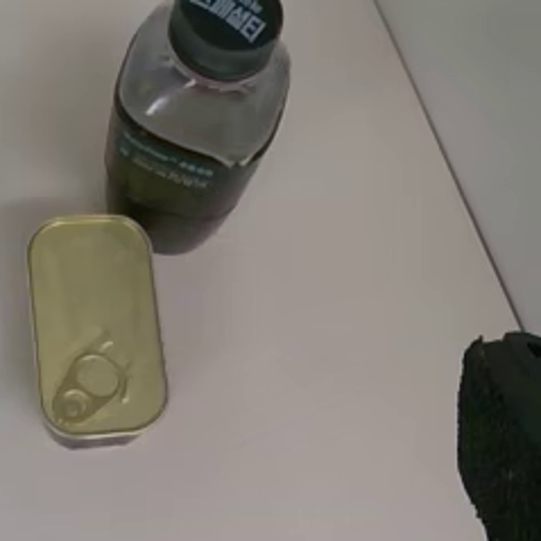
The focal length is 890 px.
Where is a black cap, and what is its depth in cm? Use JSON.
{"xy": [227, 16], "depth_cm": 31.4}
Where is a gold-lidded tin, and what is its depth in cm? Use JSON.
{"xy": [91, 261], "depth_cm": 39.9}
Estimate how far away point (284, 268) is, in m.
0.470
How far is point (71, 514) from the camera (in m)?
0.407
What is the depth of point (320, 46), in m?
0.521
